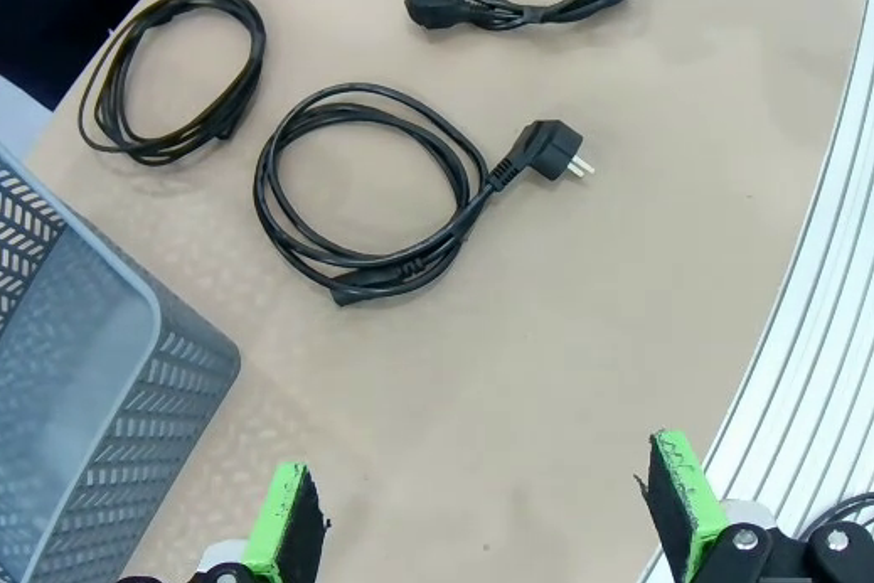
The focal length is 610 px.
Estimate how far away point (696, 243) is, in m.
0.403
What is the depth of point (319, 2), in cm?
45.9
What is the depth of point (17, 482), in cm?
35.6
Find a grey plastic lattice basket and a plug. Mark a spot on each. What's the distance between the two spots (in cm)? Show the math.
Grey plastic lattice basket: pixel (88, 379), depth ~ 37.8 cm
Plug: pixel (548, 145), depth ~ 38.7 cm
Difference across the image ~ 36.9 cm
Depth difference = 38.7 - 37.8 = 0.9 cm
Straight-line distance = sqrt(difference across the image**2 + depth difference**2) = sqrt(36.9**2 + 0.9**2) = 36.9 cm
